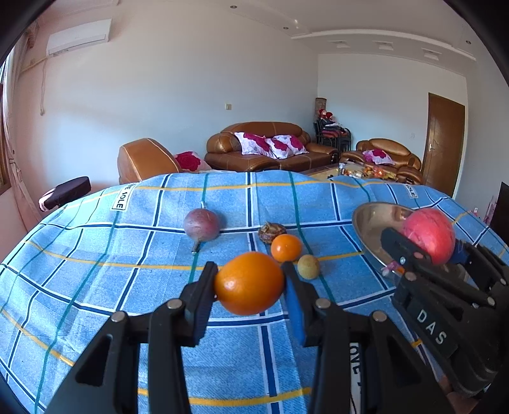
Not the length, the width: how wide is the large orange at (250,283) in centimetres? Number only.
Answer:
3.7
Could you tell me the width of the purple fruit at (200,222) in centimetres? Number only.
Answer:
5.0
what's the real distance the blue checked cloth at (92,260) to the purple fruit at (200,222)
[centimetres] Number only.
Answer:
18.7
